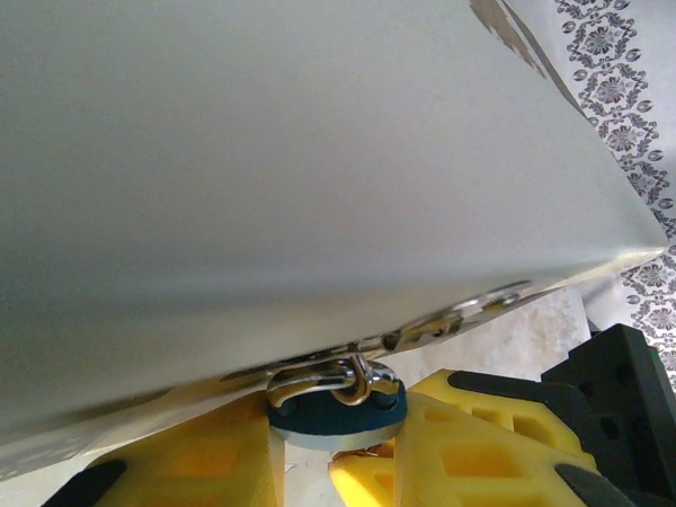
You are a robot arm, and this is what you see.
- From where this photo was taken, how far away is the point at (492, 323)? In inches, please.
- Estimated at 13.9 in.
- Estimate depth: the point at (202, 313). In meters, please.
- Depth: 0.046 m.
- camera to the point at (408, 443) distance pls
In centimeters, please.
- 7.3 cm, roughly.
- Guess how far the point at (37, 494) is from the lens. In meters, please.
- I'd estimate 0.121 m.
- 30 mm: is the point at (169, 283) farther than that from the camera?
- yes
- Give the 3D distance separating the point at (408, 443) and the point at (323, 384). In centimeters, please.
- I'd say 1.7 cm.
